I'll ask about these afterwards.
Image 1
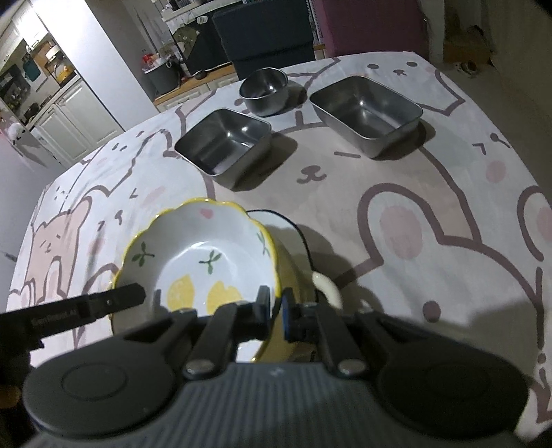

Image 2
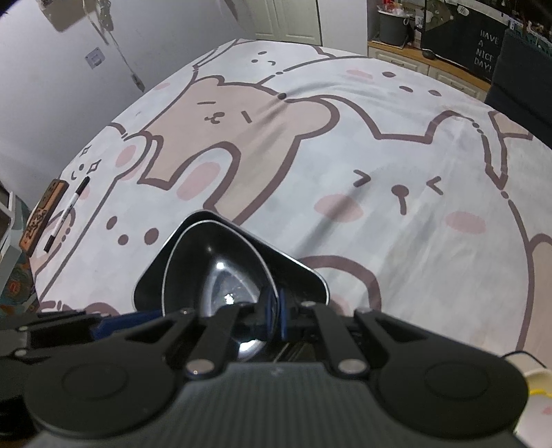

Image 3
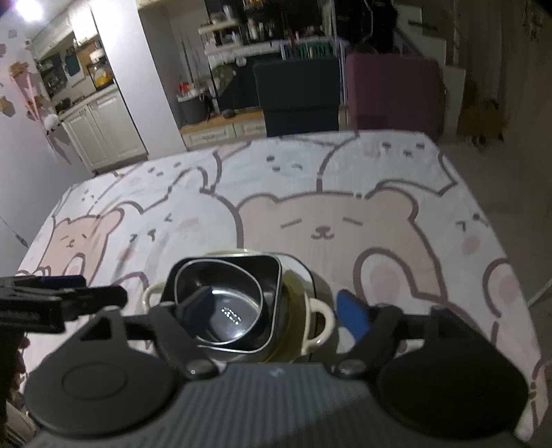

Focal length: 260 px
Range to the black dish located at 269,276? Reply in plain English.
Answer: It's about 289 millimetres away.
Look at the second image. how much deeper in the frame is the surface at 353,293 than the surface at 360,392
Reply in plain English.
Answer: I'd say 159 millimetres.
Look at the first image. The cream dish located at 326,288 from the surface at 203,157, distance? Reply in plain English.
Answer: Around 302 millimetres.
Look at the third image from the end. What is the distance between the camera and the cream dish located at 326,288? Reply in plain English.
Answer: I'd say 162 millimetres.
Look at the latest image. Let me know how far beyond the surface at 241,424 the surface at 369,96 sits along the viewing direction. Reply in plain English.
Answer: Looks like 1474 millimetres.
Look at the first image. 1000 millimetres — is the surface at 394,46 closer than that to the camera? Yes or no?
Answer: no
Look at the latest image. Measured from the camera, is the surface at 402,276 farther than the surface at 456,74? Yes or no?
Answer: no
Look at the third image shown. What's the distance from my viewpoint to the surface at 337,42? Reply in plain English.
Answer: Depth: 1410 millimetres.
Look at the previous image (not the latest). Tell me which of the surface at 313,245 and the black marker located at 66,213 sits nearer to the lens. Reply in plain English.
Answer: The surface at 313,245, I think.
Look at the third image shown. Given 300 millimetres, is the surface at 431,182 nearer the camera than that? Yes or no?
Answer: no
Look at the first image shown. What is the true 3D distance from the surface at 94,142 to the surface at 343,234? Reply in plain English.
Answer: approx 2778 millimetres
